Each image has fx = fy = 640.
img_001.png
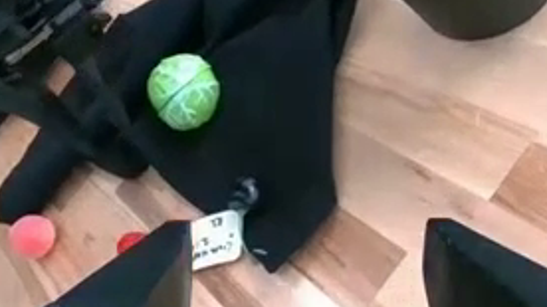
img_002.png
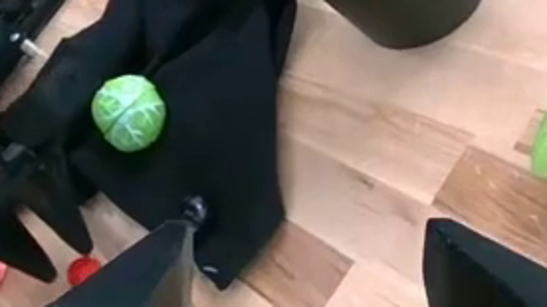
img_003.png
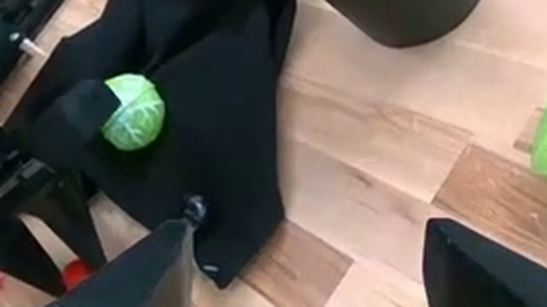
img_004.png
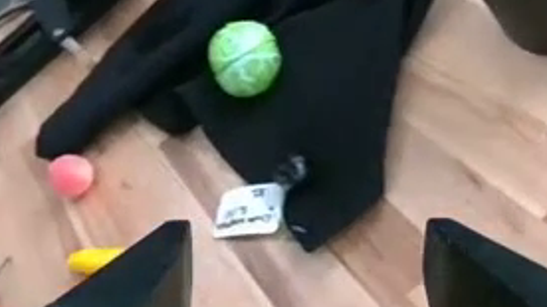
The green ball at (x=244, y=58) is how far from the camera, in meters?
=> 0.441 m.
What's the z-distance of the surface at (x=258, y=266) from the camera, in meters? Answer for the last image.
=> 0.386 m.
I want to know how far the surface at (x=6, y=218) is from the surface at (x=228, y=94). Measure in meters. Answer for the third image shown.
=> 0.166 m.
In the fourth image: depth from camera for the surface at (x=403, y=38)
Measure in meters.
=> 0.419 m.
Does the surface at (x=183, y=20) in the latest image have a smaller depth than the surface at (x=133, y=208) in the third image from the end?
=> No.
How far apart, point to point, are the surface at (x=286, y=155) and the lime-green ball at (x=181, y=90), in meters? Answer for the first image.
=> 0.096 m.
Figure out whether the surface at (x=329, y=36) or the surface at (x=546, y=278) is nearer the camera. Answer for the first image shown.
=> The surface at (x=546, y=278).
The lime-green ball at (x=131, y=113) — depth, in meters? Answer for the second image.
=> 0.439 m.
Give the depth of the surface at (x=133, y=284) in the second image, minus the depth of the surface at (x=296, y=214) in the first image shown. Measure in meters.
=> -0.294 m.
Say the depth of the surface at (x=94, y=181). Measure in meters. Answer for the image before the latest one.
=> 0.459 m.
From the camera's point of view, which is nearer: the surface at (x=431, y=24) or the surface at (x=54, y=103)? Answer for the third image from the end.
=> The surface at (x=431, y=24).
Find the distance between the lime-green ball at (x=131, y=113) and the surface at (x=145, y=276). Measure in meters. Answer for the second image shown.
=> 0.369 m.
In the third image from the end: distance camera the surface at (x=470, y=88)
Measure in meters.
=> 0.351 m.
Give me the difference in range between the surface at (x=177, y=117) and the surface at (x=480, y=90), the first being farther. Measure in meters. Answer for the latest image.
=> 0.104 m.
